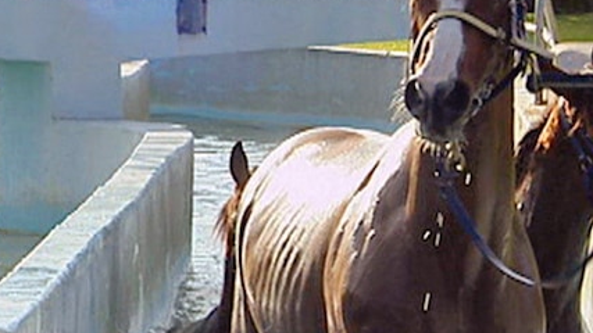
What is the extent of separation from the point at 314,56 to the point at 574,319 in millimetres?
36784

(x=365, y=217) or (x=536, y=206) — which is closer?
(x=365, y=217)

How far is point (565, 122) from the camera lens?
1459 centimetres

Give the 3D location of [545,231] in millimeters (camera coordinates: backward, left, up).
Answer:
(-14662, -838, -218)

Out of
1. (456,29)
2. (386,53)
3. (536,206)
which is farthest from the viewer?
(386,53)

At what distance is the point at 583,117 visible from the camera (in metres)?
14.4

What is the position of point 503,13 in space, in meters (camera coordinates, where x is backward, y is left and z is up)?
(-11.04, -0.52, 0.39)

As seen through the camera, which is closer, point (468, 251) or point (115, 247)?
point (468, 251)

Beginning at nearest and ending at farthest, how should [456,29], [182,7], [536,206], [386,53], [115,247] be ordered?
[456,29] < [536,206] < [115,247] < [182,7] < [386,53]

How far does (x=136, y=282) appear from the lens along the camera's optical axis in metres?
21.8

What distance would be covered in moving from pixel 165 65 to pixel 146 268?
34501 mm

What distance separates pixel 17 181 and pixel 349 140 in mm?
19231

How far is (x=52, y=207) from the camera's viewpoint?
111 ft

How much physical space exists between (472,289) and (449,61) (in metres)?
0.98

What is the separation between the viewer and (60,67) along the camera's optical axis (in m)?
34.3

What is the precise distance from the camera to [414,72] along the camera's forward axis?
10.6 m

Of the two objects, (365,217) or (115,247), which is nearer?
(365,217)

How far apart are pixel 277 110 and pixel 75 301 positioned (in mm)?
36666

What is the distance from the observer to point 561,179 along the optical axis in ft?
48.2

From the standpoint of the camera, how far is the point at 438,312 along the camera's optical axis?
11.3m

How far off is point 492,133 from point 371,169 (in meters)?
1.31

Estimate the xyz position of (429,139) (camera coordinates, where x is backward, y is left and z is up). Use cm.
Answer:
(-1049, -32, 7)

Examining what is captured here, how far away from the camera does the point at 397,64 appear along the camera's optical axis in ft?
156
